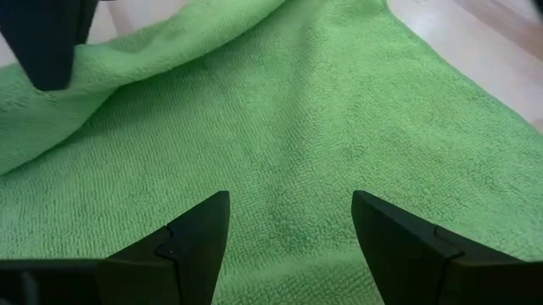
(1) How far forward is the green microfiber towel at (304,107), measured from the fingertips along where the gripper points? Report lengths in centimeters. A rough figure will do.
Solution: Still 8 cm.
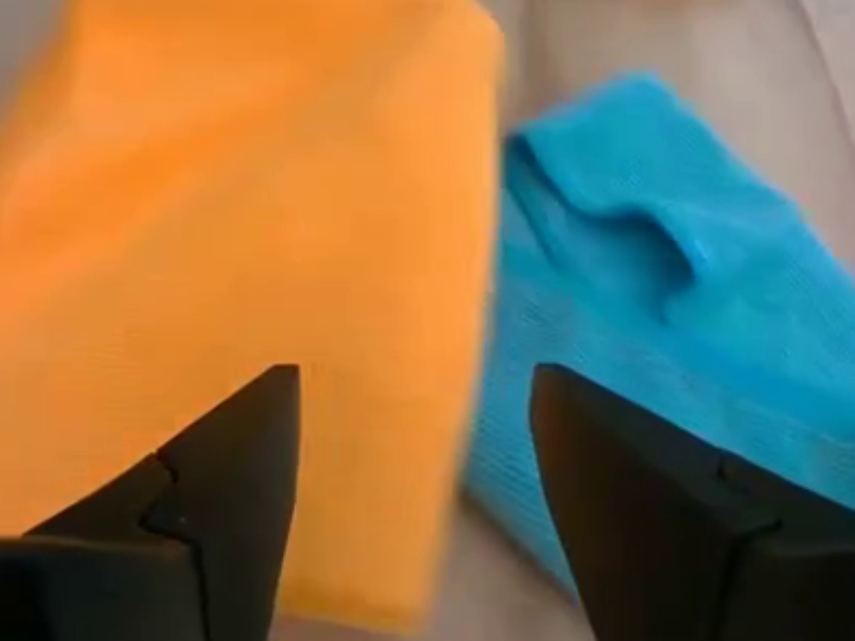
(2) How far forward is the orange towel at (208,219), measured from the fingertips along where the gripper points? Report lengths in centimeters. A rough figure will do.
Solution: Still 8 cm.
